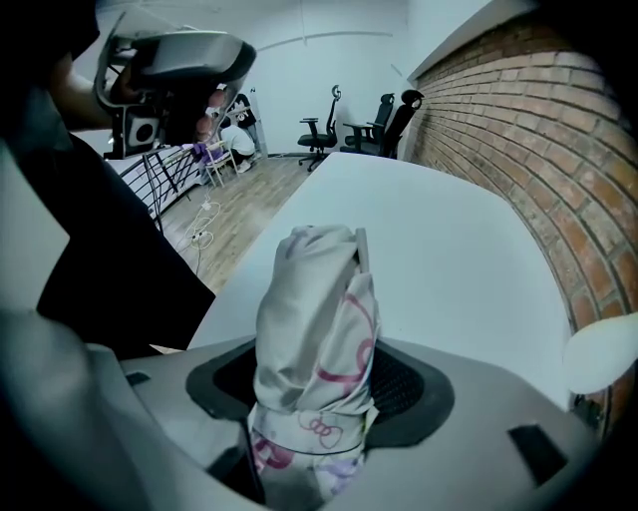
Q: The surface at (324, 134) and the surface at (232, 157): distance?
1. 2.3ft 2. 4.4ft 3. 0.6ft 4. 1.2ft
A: 2
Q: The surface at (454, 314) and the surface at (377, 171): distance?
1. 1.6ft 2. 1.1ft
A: 2
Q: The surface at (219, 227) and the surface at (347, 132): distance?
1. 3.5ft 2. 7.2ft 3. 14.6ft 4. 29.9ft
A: 2
